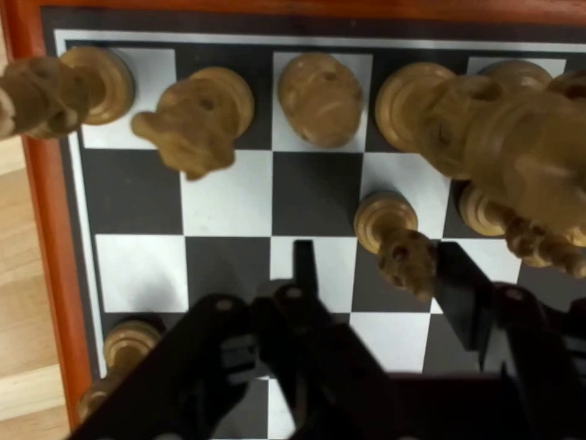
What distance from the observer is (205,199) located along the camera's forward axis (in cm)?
20.1

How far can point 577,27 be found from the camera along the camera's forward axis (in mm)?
179

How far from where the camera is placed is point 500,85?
127 millimetres

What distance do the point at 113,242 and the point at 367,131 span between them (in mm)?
125

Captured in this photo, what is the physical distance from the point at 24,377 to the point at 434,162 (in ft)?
0.81

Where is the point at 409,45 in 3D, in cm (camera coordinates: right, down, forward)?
(4.6, -7.0, 17.8)

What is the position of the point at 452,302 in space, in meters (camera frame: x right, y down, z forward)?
(0.053, 0.028, 0.150)

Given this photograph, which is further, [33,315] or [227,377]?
[33,315]

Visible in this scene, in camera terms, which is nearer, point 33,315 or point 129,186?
point 129,186

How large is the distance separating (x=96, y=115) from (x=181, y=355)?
0.12 metres

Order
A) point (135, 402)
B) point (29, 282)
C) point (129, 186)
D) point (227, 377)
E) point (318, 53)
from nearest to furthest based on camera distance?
1. point (135, 402)
2. point (227, 377)
3. point (318, 53)
4. point (129, 186)
5. point (29, 282)

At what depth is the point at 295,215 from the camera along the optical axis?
20.4 cm

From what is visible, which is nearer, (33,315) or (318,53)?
(318,53)

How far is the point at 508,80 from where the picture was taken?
0.17m

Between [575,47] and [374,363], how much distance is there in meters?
0.17

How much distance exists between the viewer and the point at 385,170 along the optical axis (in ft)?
0.65

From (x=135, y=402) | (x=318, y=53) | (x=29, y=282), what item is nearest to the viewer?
(x=135, y=402)

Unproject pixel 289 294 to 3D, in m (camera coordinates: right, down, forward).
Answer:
(-0.001, 0.020, 0.123)

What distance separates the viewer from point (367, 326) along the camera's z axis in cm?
22.4

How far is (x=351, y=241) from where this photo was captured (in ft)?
0.68

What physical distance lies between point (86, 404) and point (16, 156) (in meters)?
0.12

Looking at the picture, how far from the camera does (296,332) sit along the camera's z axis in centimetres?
10.2
